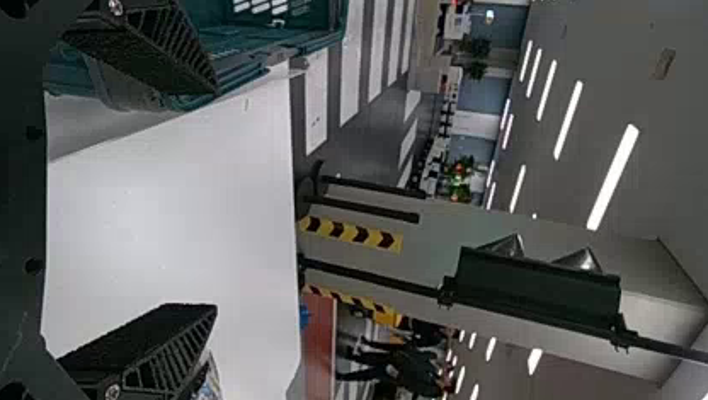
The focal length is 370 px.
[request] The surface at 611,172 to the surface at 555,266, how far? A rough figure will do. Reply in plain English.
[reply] The distance from the surface at 611,172 to the surface at 555,266 is 2.8 m.
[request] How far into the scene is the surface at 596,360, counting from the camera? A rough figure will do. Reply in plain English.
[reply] In camera coordinates, the surface at 596,360 has a depth of 2.6 m.
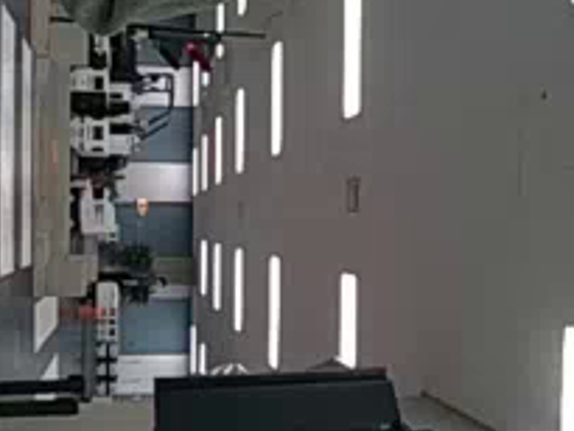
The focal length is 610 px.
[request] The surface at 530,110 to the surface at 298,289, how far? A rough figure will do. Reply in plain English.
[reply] The distance from the surface at 530,110 to the surface at 298,289 is 3.7 m.
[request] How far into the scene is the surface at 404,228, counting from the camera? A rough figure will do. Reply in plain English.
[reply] In camera coordinates, the surface at 404,228 has a depth of 3.7 m.
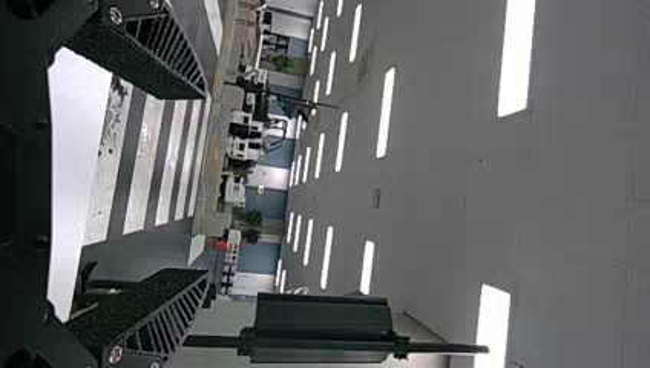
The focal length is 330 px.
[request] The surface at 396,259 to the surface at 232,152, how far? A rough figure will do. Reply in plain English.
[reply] The distance from the surface at 396,259 to the surface at 232,152 is 6.7 m.
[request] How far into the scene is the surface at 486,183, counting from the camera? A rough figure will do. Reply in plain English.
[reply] In camera coordinates, the surface at 486,183 has a depth of 2.4 m.
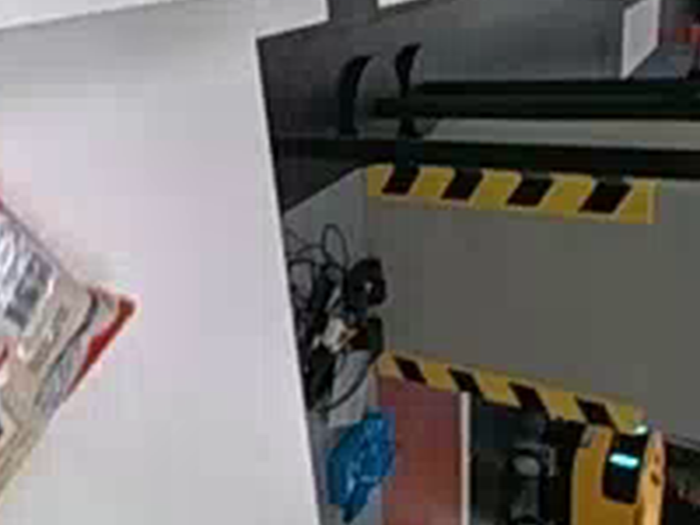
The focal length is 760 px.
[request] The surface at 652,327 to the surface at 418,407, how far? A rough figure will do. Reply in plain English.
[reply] The distance from the surface at 652,327 to the surface at 418,407 is 1.1 m.
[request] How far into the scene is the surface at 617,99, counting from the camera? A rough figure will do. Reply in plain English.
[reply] In camera coordinates, the surface at 617,99 has a depth of 2.0 m.
